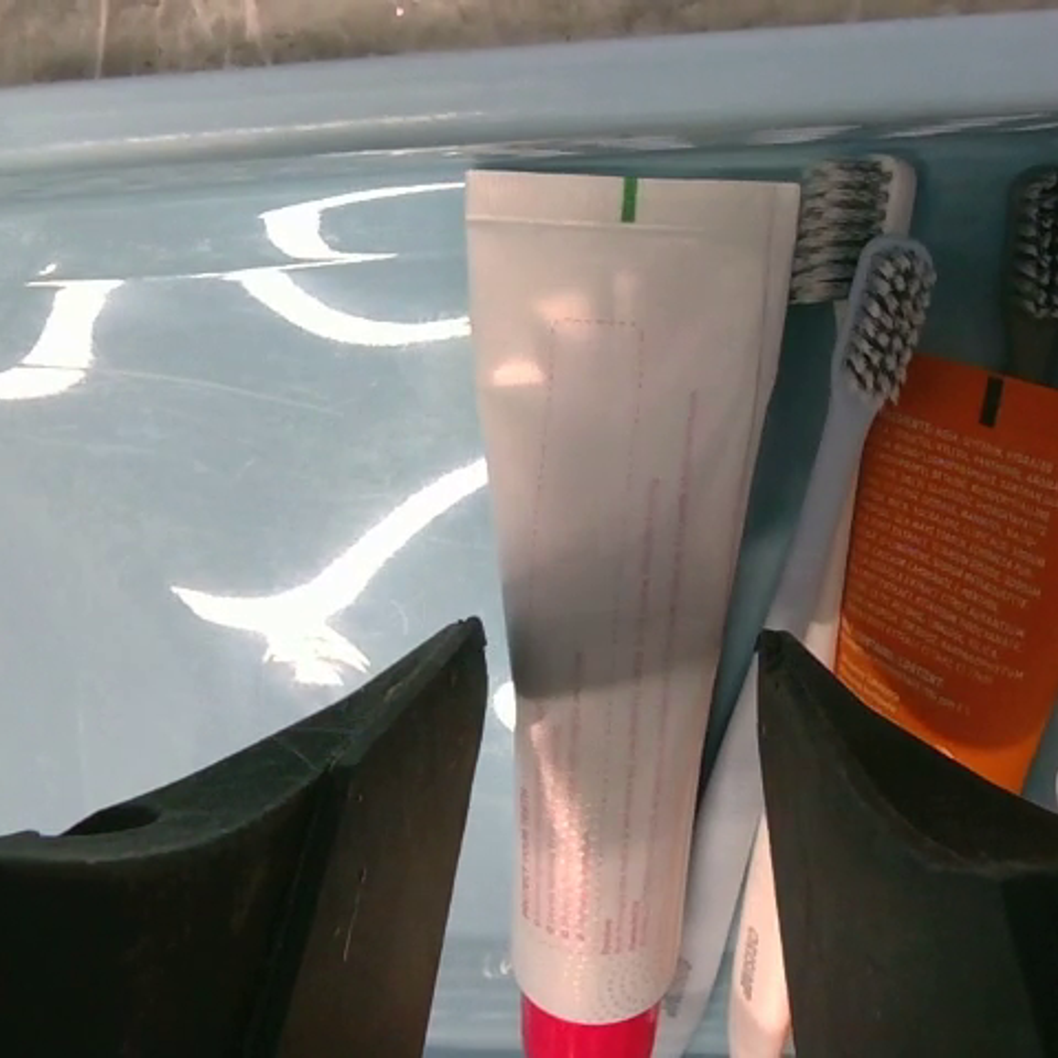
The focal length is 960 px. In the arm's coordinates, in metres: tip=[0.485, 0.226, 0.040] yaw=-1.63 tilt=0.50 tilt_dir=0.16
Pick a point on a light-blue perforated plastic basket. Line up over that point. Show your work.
Light-blue perforated plastic basket: at (87, 384)
Going straight down, the gripper lands at: (615, 644)
Gap right in the picture ≈ -0.095 m
Gap up in the picture ≈ 0.033 m
Picture right, in the arm's axes = (cos(yaw), sin(yaw)) = (cos(-1.63), sin(-1.63)) = (-0.059, -0.998)
Picture up, in the arm's axes = (-sin(yaw), cos(yaw)) = (0.998, -0.059)
Move = gap right × picture right + gap up × picture up = -0.095 × (-0.059, -0.998) + 0.033 × (0.998, -0.059) = (0.039, 0.093) m
Target = tip + move = (0.485, 0.226) + (0.039, 0.093) = (0.524, 0.319) m
Distance to move = √(0.039² + 0.093²) = 0.101 m
Lined up before moving (within 0.02 m)? 0.101 ≥ 0.02, so no
